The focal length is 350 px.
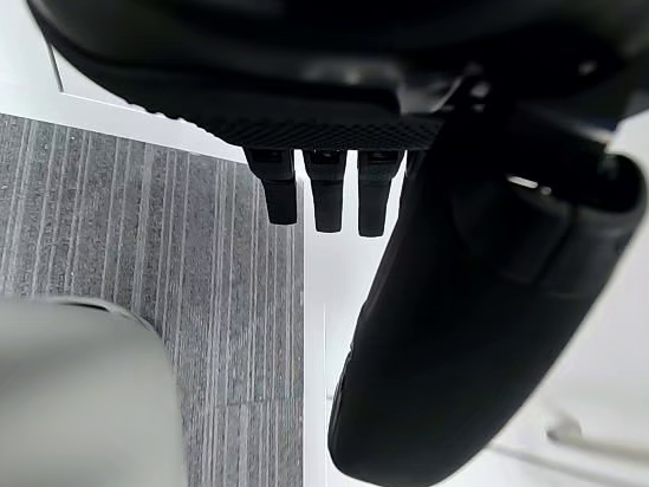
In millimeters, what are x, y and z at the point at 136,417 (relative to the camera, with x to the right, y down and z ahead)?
(-90, 84, 174)

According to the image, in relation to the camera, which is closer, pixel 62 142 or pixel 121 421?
pixel 121 421

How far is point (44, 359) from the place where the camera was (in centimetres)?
14.3

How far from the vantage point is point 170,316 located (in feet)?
1.91

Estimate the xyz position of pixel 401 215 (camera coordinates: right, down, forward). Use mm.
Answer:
(11, -4, 51)

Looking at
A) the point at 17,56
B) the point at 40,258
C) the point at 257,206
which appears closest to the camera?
the point at 17,56

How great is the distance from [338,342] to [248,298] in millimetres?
194

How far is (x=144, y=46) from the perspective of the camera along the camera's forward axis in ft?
0.16

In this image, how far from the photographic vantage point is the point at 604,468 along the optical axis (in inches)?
8.04

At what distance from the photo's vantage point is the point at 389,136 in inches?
2.57

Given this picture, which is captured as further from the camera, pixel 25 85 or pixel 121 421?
pixel 25 85

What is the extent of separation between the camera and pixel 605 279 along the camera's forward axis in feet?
0.15

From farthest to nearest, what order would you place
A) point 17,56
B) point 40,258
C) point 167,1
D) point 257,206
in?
point 257,206 → point 40,258 → point 17,56 → point 167,1

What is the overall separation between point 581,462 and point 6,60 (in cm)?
67.7

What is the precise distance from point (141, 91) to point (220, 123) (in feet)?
0.04

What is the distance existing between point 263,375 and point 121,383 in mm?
482

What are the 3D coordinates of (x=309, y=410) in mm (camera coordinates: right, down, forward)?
(-26, 295, 620)

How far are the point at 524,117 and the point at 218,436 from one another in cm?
65.0

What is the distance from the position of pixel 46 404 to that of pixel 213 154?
592 millimetres

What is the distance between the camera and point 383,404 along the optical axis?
6.0 cm

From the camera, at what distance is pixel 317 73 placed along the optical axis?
50mm

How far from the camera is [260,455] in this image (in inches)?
23.37

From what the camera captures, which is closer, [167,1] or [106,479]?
[167,1]
